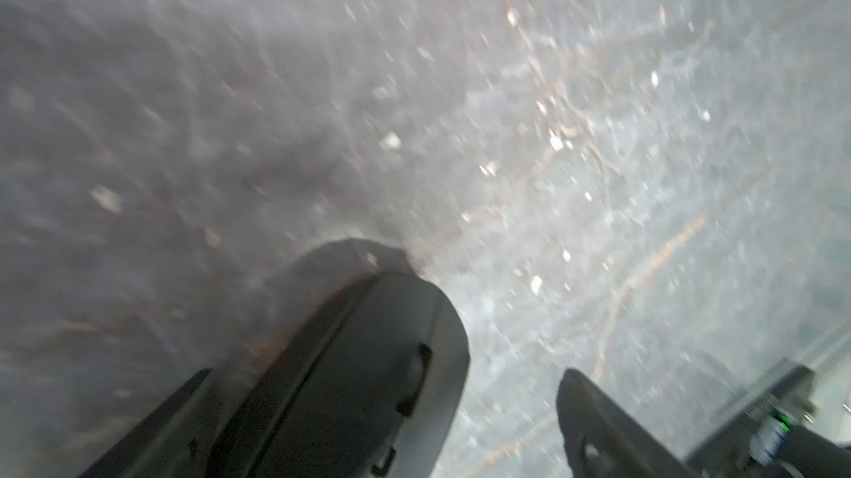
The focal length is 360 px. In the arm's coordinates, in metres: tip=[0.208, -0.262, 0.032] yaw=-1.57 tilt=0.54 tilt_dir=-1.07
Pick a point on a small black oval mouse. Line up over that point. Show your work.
Small black oval mouse: pixel (331, 443)
Spot straight below the gripper: (380, 385)
Offset right in the picture ≈ -0.017 m
Offset up in the picture ≈ -0.005 m
Picture right, in the arm's axes = (cos(yaw), sin(yaw)) = (cos(-1.57), sin(-1.57)) = (0.001, -1.000)
Picture up, in the arm's axes = (-sin(yaw), cos(yaw)) = (1.000, 0.001)
Move = offset right · picture right + offset up · picture up = -0.017 · (0.001, -1.000) + (-0.005) · (1.000, 0.001) = (-0.005, 0.017) m
Goal = tip + move = (0.208, -0.262) + (-0.005, 0.017) = (0.203, -0.245) m
Distance to move = √((-0.005)² + 0.017²) = 0.018 m
Lined up already (within 0.02 m)? 0.018 < 0.02, so yes
